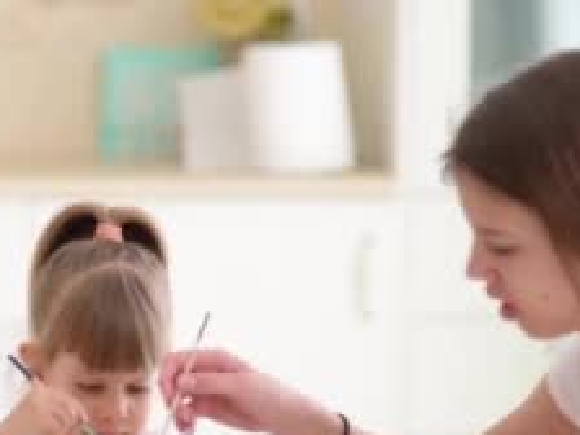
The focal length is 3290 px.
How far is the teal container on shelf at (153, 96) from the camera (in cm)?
571.0
